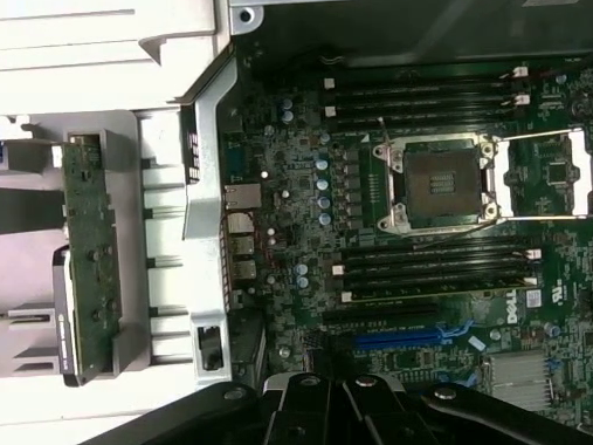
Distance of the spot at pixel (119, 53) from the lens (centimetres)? 36.3
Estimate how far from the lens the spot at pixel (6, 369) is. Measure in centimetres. 37.0
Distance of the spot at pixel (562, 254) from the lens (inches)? 14.0
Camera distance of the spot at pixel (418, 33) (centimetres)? 28.0
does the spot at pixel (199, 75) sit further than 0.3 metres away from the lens No.
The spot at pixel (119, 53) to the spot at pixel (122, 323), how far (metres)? 0.213
